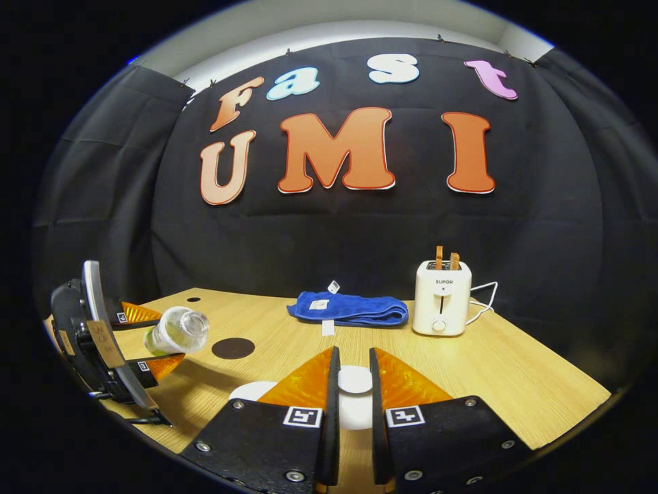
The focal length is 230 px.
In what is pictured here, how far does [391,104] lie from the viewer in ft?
1.68

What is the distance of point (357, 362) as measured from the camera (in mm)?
321

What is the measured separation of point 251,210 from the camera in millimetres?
672

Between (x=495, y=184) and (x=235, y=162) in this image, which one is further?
(x=235, y=162)

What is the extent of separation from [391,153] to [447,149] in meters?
0.16

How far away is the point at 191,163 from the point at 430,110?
3.105 ft

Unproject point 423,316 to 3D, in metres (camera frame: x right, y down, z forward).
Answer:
(0.185, 0.156, 0.383)

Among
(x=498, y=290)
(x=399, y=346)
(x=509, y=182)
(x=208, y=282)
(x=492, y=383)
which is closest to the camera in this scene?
(x=492, y=383)

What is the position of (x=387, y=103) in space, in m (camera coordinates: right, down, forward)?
(0.162, -0.496, 0.514)

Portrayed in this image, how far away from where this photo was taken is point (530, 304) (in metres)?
0.42

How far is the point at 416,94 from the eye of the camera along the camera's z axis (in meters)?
0.48

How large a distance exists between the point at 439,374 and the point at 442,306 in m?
0.15

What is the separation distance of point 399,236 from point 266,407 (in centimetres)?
55.5

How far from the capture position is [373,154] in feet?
1.79

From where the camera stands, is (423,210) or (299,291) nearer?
(423,210)

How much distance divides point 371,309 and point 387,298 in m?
0.07

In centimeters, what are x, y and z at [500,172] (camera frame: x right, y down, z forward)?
(45.1, -23.6, 42.4)

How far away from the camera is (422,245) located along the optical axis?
54.9 centimetres

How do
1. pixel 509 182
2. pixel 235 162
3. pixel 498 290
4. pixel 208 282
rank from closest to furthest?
1. pixel 509 182
2. pixel 498 290
3. pixel 235 162
4. pixel 208 282

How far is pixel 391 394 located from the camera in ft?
0.27

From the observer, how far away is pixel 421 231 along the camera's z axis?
0.54 meters

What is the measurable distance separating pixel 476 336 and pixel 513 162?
1.731ft

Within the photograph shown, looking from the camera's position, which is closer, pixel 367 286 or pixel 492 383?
pixel 492 383
